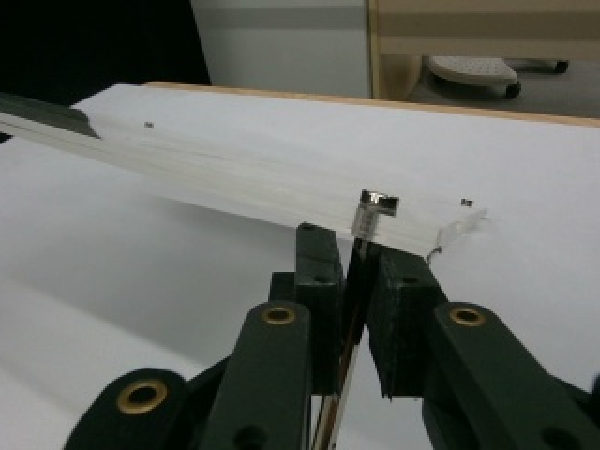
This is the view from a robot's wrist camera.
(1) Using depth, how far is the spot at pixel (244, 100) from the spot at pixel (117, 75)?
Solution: 0.844 meters
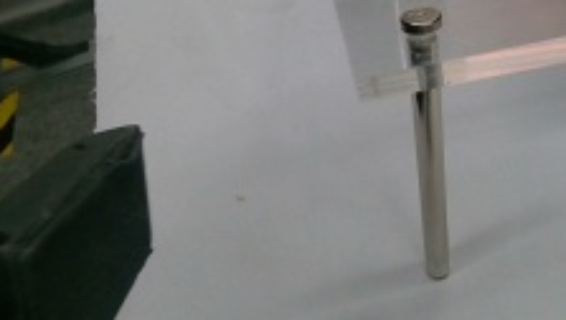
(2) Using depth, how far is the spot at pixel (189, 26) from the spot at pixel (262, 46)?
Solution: 0.039 meters
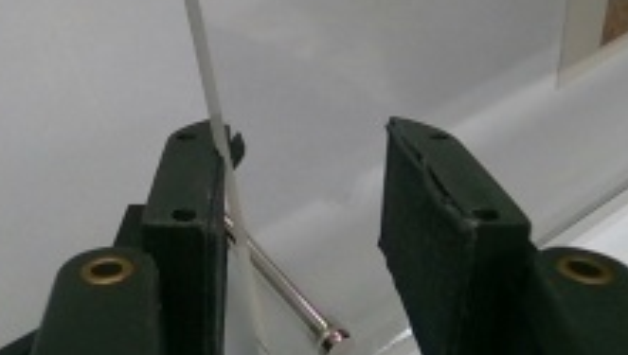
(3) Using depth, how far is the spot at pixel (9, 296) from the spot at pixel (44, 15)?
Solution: 0.108 meters
